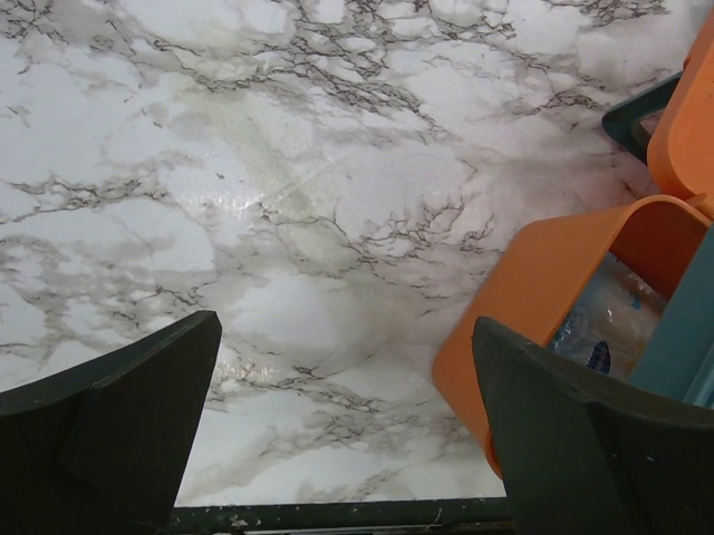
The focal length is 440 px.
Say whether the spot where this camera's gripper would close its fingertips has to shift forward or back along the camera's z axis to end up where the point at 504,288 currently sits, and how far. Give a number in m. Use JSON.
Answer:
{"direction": "forward", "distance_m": 0.136}

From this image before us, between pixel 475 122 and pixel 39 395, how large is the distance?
31.0 cm

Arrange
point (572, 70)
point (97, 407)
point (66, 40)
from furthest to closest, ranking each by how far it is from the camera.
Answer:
point (572, 70), point (66, 40), point (97, 407)

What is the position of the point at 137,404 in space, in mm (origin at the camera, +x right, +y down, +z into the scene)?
(-49, 29, 96)

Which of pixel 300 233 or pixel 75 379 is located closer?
pixel 75 379

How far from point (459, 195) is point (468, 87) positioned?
0.079 metres

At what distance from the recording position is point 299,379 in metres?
0.317

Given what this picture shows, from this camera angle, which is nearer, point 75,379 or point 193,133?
point 75,379

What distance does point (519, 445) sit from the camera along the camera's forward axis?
0.340 ft

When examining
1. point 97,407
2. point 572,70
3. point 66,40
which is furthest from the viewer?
point 572,70

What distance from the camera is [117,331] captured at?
303mm

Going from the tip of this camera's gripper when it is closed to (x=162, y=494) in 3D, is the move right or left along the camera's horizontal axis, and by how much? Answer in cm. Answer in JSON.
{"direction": "left", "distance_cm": 4.3}

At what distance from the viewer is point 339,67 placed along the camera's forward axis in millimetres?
307

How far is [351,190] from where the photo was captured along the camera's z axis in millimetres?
313

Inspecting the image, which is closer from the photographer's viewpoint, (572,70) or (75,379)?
(75,379)

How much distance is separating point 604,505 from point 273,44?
321mm

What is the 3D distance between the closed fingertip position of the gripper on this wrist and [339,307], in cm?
16.7

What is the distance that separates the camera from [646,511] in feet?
0.202

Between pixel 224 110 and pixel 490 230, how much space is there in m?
0.208

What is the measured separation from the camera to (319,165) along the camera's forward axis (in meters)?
0.310

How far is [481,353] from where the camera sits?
13.6 cm

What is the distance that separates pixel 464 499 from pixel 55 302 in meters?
0.332

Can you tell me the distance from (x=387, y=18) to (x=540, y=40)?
11.5cm

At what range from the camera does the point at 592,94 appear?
0.326 metres

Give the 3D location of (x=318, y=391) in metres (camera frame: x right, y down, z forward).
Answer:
(-0.030, 0.087, 0.318)

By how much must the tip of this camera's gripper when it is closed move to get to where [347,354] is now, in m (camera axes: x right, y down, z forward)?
(-0.003, 0.041, 0.170)

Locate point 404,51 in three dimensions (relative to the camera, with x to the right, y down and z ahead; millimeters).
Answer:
(32, -159, 311)
